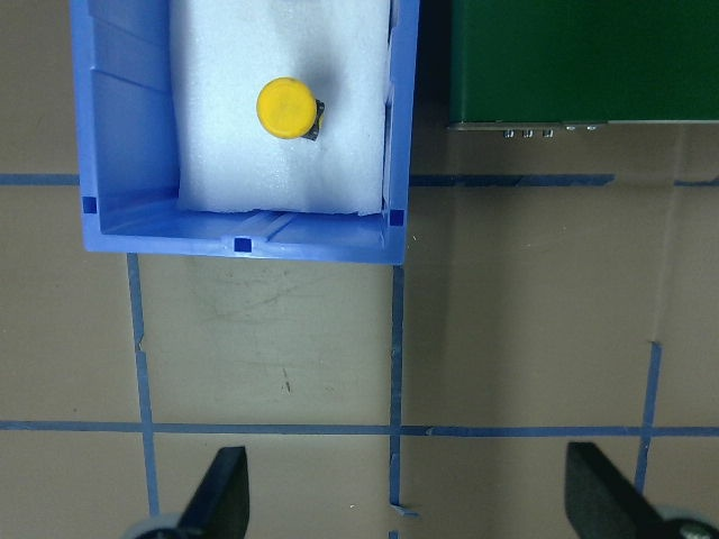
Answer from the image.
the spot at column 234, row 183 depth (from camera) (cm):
43
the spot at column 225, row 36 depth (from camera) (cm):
41
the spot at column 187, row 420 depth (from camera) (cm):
52
